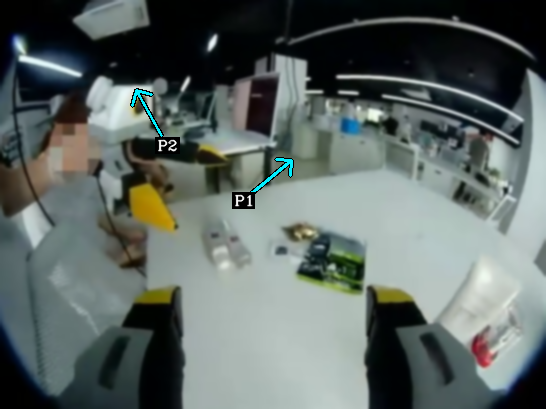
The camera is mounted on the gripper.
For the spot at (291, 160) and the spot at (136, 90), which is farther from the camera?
the spot at (291, 160)

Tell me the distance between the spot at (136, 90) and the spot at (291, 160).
351.9 cm

